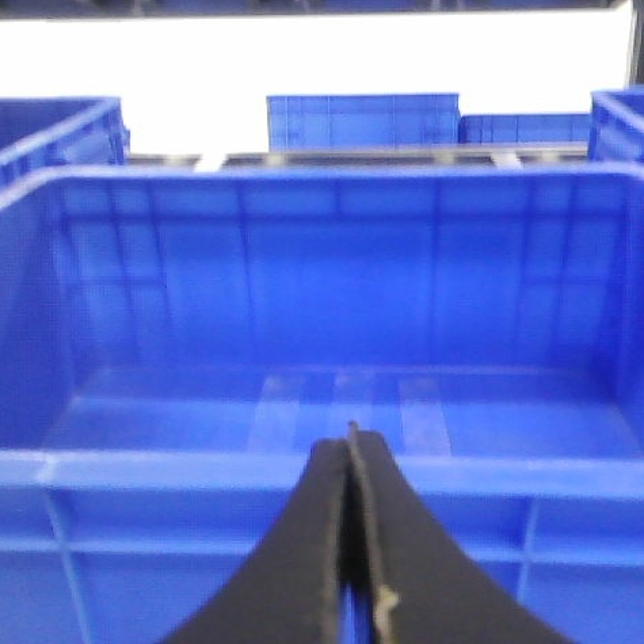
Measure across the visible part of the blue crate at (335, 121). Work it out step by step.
Physical size ≈ 42.4 cm
Edge pixels: (269, 123), (459, 119)
Size in pixels = √((459 − 269)² + (123 − 119)²) = 190 px
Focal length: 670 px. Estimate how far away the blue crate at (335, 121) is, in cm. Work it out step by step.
Depth = focal length × physical size / size in pixels = 670 × 42.4 / 190 = 149.5 cm
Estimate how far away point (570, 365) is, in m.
0.518
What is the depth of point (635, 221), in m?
0.452
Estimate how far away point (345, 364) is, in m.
0.527
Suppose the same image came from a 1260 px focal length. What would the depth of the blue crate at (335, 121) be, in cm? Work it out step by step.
Depth = focal length × physical size / size in pixels = 1260 × 42.4 / 190 = 281.2 cm
